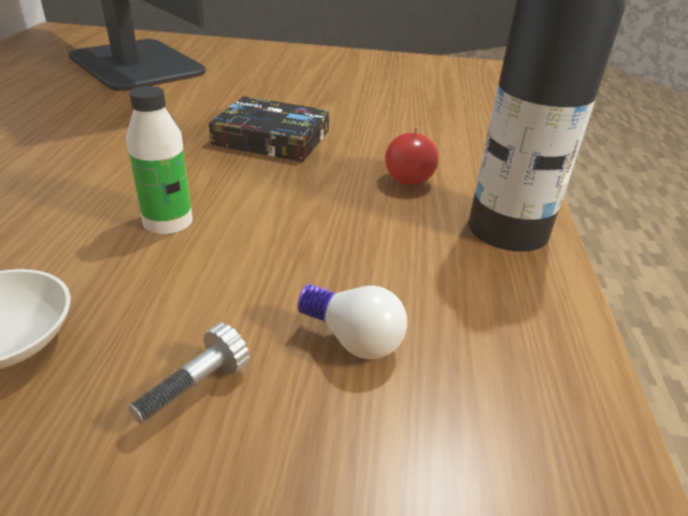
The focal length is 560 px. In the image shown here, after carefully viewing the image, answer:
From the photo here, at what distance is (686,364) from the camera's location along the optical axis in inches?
63.33

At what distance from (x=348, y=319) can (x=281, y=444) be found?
100mm

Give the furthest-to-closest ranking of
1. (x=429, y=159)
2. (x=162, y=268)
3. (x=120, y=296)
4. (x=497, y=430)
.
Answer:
(x=429, y=159) > (x=162, y=268) > (x=120, y=296) > (x=497, y=430)

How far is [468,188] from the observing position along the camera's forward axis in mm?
677

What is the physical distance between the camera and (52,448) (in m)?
0.36

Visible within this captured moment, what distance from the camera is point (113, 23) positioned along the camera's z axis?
0.91 meters

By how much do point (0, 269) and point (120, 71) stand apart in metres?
0.52

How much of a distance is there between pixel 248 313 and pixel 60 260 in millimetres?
196

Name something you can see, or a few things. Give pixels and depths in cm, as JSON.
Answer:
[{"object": "bottle", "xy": [157, 163], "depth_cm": 52.2}, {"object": "box", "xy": [270, 128], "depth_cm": 71.3}, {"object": "bulb", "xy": [358, 317], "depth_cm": 41.0}, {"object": "monitor", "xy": [152, 52], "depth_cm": 100.7}]

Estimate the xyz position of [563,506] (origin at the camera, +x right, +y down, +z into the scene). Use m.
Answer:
(0.139, 0.157, 0.350)

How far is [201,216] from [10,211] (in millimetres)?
200

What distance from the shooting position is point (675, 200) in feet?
7.87

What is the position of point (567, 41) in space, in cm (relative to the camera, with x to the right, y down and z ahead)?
(18.1, -17.6, 45.0)

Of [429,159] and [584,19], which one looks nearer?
[584,19]

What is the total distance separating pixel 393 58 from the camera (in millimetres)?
1082

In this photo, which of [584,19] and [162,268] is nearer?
[584,19]

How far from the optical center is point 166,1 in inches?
31.44

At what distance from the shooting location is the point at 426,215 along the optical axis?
622 millimetres
